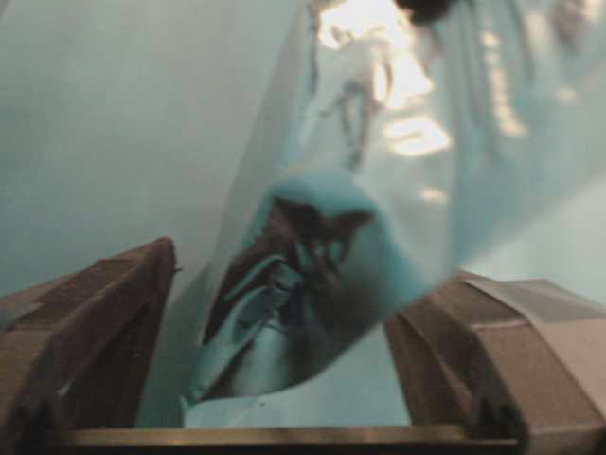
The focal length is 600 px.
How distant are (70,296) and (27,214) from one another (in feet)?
0.268

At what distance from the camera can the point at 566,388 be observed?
0.249ft

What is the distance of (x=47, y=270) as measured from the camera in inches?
6.53

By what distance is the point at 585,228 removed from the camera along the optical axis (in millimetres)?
212

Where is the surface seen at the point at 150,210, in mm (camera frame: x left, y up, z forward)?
(42, 4, 179)

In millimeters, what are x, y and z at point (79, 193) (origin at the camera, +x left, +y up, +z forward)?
(62, 9, 176)

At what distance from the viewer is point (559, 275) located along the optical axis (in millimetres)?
207

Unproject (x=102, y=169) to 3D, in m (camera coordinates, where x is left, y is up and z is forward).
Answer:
(0.056, 0.016, 0.179)

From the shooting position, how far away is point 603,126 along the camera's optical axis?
0.229 metres

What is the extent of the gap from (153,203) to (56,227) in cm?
2.8

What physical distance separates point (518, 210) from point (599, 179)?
0.034m

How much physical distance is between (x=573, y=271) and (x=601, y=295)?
0.041 feet

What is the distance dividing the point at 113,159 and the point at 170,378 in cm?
6.8

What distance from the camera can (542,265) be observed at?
0.208 metres

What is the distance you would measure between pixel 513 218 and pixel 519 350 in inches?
5.57

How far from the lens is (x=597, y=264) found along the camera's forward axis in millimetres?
208

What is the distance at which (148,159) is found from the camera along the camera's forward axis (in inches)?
7.22

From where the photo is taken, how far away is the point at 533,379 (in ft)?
0.254
